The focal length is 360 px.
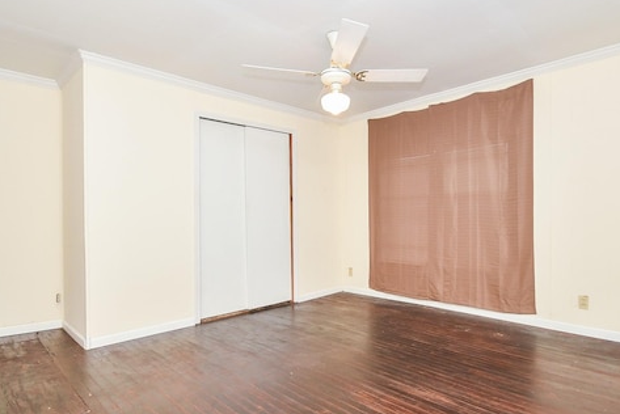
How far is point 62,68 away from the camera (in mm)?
3658

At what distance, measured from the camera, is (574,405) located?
82.1 inches

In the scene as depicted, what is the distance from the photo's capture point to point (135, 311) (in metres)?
3.60

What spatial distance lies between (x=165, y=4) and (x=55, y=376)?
2809 millimetres

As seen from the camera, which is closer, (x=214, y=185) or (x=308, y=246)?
(x=214, y=185)

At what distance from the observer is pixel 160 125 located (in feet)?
12.5

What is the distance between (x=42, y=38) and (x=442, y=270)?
14.6ft

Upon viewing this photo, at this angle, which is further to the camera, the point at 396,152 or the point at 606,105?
the point at 396,152

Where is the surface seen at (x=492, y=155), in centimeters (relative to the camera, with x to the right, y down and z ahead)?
(199, -56, 381)

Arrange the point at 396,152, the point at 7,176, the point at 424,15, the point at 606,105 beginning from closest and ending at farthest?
the point at 424,15, the point at 606,105, the point at 7,176, the point at 396,152

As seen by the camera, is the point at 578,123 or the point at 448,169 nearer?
the point at 578,123

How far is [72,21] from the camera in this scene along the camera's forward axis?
2.78 metres

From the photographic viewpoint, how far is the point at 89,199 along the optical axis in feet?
11.1

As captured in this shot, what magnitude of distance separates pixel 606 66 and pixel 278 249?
13.1 ft

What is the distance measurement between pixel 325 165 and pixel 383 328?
258 cm

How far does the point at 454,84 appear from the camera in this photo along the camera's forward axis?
3.98 m

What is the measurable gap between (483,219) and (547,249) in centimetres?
68

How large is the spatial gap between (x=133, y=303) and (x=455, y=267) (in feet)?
11.4

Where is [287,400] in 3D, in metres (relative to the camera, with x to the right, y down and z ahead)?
(-0.14, 1.25, 2.31)

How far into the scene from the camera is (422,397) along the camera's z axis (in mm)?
2264

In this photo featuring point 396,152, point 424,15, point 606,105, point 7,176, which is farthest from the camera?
point 396,152

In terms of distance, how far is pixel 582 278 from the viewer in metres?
3.26

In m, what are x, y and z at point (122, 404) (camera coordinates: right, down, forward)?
(-1.18, 1.26, 2.35)
